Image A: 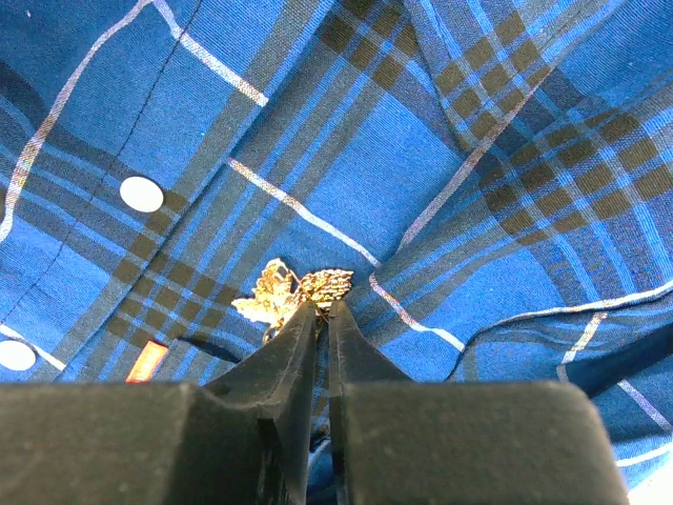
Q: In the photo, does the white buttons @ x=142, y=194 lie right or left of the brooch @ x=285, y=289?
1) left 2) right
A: 1) left
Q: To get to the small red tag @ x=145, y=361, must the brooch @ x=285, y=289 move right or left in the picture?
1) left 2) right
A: 1) left
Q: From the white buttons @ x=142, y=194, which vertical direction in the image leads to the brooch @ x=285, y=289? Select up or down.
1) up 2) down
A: 2) down
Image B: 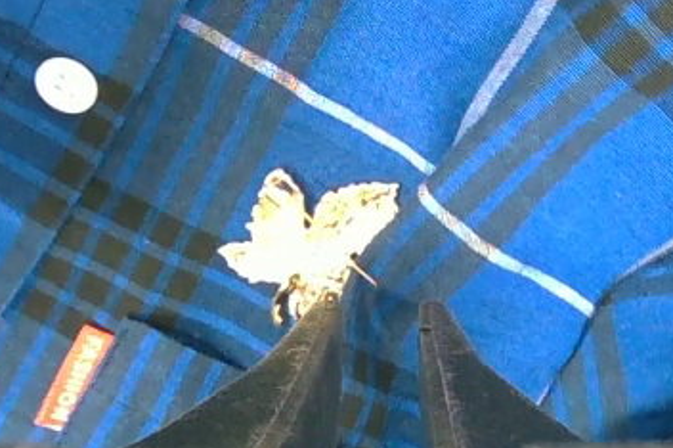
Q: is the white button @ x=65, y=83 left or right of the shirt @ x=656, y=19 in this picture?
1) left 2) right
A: 1) left
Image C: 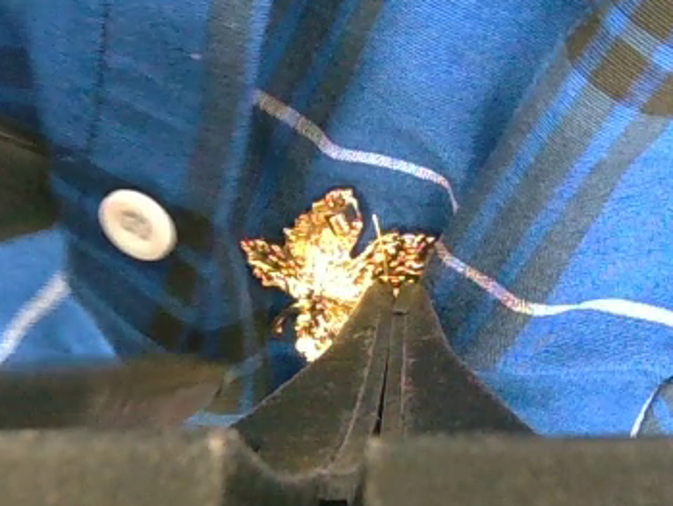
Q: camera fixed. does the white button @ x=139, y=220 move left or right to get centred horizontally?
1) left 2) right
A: 2) right
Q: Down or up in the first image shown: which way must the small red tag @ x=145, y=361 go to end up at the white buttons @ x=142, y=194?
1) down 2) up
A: 2) up
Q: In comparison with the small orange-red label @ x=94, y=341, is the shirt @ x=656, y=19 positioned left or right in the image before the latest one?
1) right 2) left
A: 1) right
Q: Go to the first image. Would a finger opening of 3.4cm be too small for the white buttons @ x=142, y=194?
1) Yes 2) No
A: 2) No
